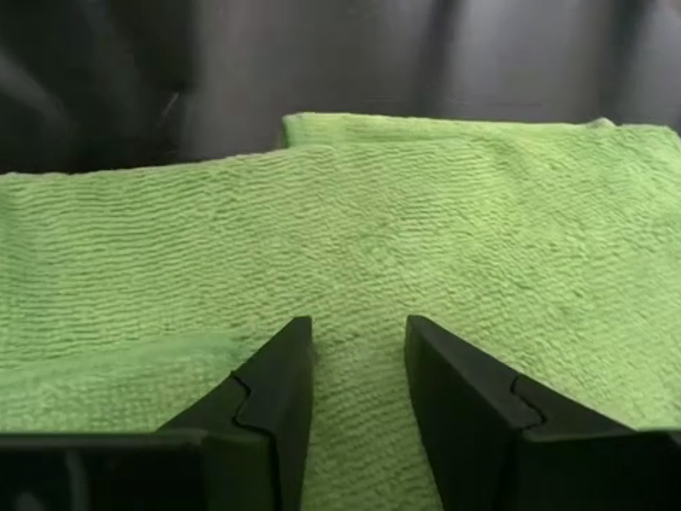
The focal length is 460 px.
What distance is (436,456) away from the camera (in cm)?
8.8

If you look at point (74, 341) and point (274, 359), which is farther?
point (74, 341)

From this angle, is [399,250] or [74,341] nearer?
[74,341]

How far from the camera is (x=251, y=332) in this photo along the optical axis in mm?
120

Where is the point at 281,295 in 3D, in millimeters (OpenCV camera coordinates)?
(-16, 11, 127)

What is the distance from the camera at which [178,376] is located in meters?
0.111

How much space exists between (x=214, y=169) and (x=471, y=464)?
0.375ft

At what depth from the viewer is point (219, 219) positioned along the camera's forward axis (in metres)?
0.139

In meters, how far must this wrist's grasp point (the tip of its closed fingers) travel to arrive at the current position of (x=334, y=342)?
0.013

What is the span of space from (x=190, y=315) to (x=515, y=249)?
0.326 feet

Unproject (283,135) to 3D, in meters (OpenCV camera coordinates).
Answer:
(-0.022, -0.045, 0.174)

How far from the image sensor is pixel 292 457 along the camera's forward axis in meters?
0.075

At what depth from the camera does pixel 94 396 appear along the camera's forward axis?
106 millimetres

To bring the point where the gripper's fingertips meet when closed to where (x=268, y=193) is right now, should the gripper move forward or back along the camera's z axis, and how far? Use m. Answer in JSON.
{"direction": "forward", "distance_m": 0.037}

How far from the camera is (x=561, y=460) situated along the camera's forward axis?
0.050m

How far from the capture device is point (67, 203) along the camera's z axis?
13.4cm

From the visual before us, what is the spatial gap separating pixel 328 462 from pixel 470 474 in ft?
0.140

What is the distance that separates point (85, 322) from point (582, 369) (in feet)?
0.434

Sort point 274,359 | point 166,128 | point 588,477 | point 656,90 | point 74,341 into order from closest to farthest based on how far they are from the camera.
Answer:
point 588,477, point 274,359, point 74,341, point 166,128, point 656,90

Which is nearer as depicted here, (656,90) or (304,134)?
(304,134)

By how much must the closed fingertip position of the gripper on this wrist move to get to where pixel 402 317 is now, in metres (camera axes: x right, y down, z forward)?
(0.012, -0.003, 0.018)

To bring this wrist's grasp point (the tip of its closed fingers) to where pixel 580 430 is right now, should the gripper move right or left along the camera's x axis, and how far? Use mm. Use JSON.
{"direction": "right", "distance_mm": 25}

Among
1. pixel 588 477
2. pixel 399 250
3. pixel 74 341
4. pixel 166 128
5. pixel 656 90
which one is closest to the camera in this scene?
pixel 588 477

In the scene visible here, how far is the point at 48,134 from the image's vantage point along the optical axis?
0.565ft

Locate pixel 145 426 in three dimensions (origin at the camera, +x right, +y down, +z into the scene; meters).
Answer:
(-0.045, 0.040, 0.103)

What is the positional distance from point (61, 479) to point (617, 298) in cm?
14.9

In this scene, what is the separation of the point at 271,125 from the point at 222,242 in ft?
0.258
